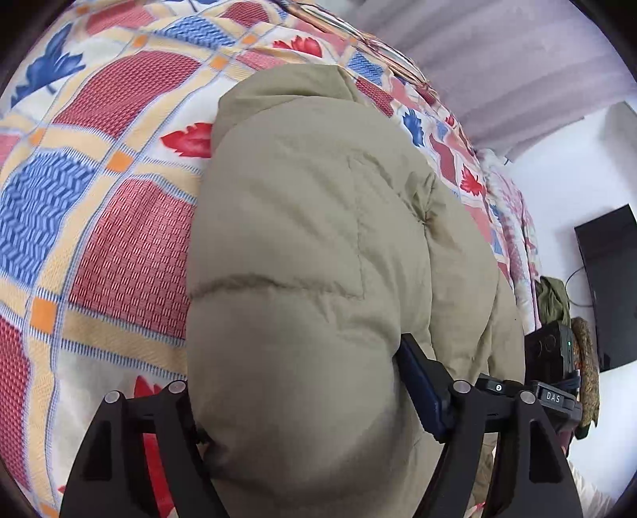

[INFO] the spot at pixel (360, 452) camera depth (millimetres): 76
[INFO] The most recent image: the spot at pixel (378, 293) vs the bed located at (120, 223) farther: bed located at (120, 223)
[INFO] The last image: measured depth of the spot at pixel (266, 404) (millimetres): 71
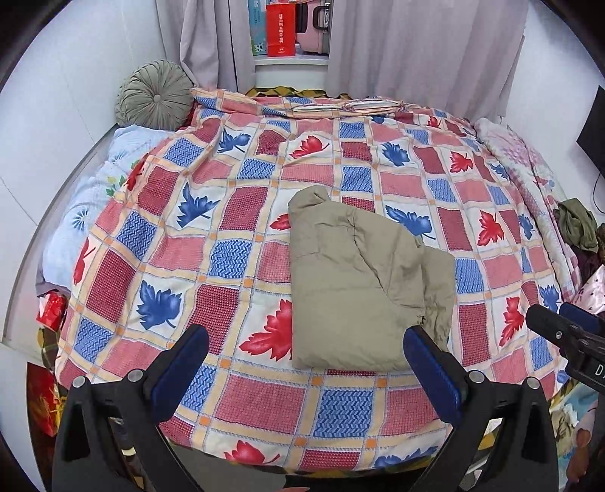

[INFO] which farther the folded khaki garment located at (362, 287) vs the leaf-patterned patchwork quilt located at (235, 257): leaf-patterned patchwork quilt
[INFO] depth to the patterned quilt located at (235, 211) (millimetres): 567
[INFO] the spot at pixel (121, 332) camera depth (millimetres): 401
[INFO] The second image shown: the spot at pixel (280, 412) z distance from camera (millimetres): 351
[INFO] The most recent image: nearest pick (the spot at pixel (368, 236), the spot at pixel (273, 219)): spot at pixel (368, 236)
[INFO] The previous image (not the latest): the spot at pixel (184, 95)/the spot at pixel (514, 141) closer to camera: spot at pixel (184, 95)
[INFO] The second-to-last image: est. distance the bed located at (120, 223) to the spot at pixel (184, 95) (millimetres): 148
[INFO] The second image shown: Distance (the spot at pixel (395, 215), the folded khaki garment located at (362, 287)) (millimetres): 326
